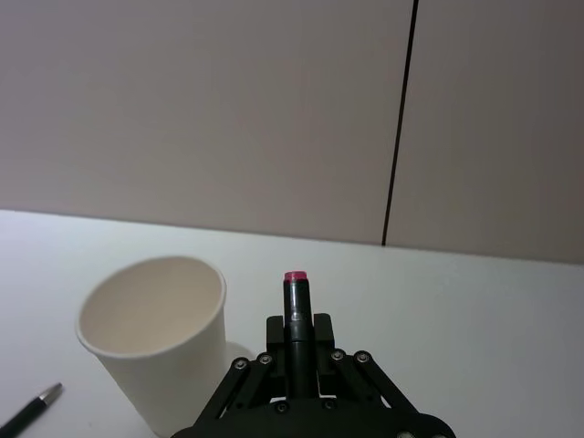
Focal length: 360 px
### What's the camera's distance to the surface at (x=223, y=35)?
34.9 cm

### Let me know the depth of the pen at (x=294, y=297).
15.5 cm

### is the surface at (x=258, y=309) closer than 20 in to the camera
yes

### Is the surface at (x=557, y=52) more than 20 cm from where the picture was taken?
yes

